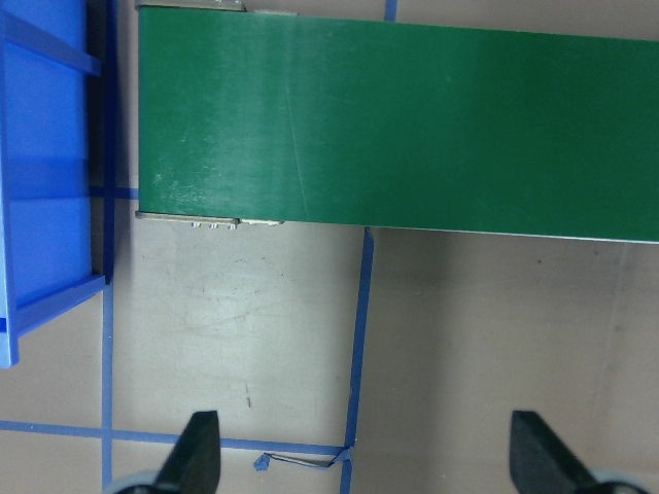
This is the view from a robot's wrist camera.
Q1. How far are you from the blue bin at (46, 278)? Measure from the fingertips. Round it.
A1. 12 inches from the fingertips.

